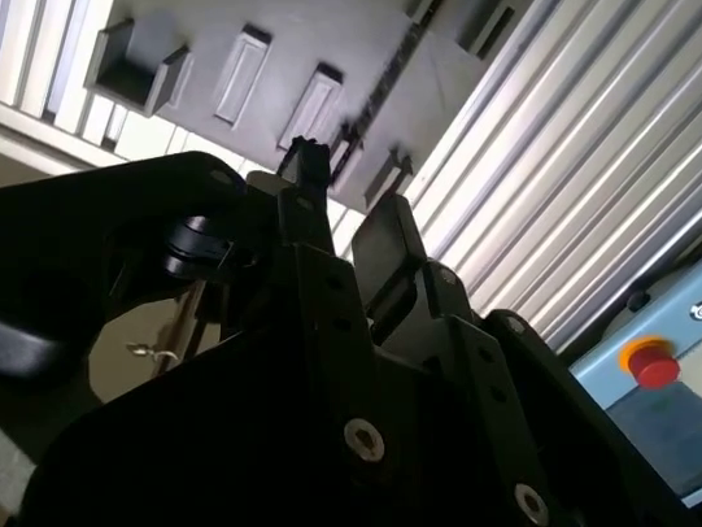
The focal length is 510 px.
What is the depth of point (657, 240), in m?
0.364
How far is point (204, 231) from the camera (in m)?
0.097
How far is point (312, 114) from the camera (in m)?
0.307
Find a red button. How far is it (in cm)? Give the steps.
Location: (654, 367)
Edge pixels: (643, 346), (663, 386)
Apparent size = sqrt((663 - 643)^2 + (386 - 346)^2) = 45 px
Physical size: about 2.9 cm
Depth = focal length * physical size / apparent size = 510 * 2.9 / 45 = 32.9 cm
